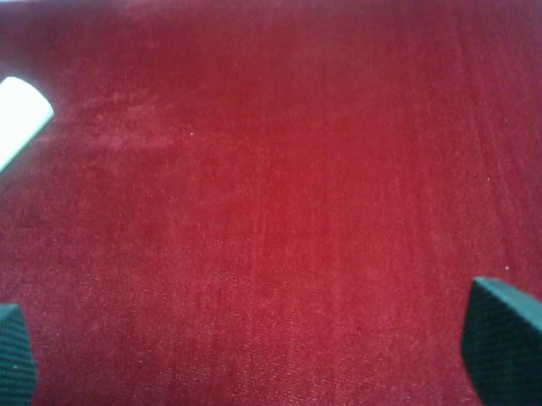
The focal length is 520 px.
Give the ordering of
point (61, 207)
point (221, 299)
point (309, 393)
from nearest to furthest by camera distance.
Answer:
point (309, 393), point (221, 299), point (61, 207)

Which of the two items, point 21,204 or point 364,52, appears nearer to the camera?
point 21,204

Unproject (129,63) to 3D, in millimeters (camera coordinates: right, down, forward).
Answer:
(-149, -153, 533)

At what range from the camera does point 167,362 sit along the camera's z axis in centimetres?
36.3

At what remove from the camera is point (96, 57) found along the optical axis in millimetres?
540

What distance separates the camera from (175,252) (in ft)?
1.348

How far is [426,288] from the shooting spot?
385 millimetres

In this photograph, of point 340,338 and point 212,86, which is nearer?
point 340,338

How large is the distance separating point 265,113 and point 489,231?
0.222 metres

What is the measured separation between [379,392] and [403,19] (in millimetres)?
387

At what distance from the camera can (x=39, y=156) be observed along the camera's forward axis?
18.51 inches

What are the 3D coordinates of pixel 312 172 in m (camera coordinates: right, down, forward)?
(0.031, -0.035, 0.447)

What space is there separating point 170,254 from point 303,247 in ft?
0.344

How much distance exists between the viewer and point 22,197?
0.447 meters

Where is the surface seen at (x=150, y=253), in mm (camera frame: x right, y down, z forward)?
(-99, 31, 411)

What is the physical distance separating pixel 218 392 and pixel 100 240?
0.520 ft

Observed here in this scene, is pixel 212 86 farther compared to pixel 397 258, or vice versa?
pixel 212 86

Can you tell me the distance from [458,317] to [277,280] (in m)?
0.133

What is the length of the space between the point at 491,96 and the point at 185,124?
0.285 metres

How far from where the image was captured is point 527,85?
1.613 feet

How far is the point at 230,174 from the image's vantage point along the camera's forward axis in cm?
45.1

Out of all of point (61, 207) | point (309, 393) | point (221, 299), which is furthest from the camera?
point (61, 207)

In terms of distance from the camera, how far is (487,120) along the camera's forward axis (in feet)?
1.542
